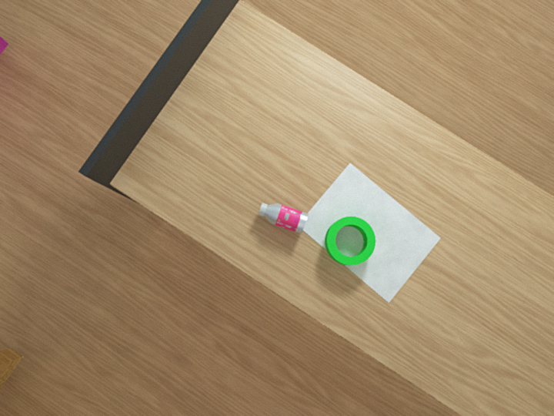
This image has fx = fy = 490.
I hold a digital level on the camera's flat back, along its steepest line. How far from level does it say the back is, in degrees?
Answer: about 7°
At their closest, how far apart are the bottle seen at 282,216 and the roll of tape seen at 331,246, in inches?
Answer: about 2.3 inches
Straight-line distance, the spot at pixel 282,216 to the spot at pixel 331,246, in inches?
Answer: about 5.3 inches
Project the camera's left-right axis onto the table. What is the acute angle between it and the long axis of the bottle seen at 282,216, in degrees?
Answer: about 19°
